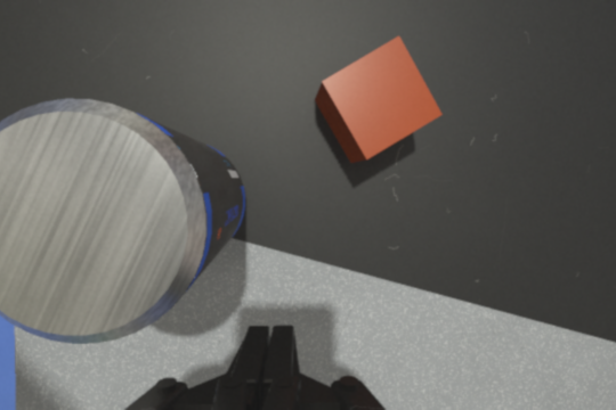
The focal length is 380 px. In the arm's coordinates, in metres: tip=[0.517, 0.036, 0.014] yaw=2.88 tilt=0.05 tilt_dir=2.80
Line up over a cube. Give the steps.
Cube: pixel (377, 101)
Spot straight below the gripper: (275, 278)
Error right in the picture ≈ 0.049 m
Error up in the picture ≈ 0.096 m
Picture right, in the arm's axes = (cos(yaw), sin(yaw)) = (cos(2.88), sin(2.88)) = (-0.966, 0.259)
Picture up, in the arm's axes = (-sin(yaw), cos(yaw)) = (-0.259, -0.966)
Move = error right * picture right + error up * picture up = 0.049 * (-0.966, 0.259) + 0.096 * (-0.259, -0.966) = (-0.072, -0.080) m
Target = tip + move = (0.517, 0.036) + (-0.072, -0.080) = (0.445, -0.044) m
Distance to move = sqrt((-0.072)^2 + (-0.080)^2) = 0.108 m
Lined up before moving (within 0.02 m)? 0.108 >= 0.02, so no
